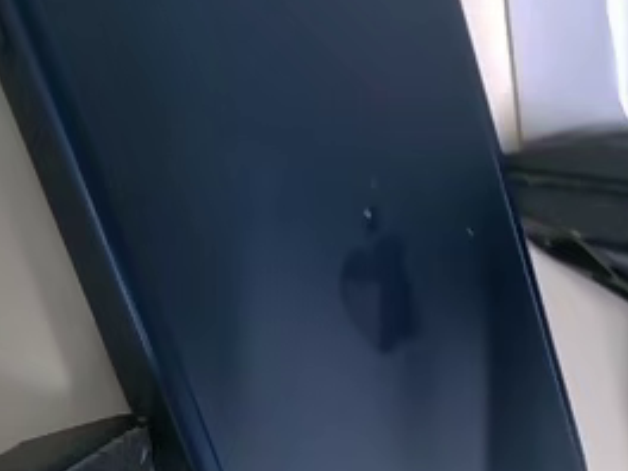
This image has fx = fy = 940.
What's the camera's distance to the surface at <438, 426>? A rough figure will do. 13 centimeters
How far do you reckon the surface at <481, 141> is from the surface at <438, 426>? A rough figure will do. 4 centimeters
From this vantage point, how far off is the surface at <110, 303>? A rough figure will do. 10 centimeters
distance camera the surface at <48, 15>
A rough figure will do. 9 centimeters
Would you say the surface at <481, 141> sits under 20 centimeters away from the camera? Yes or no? yes
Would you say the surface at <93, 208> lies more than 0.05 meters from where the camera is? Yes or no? yes
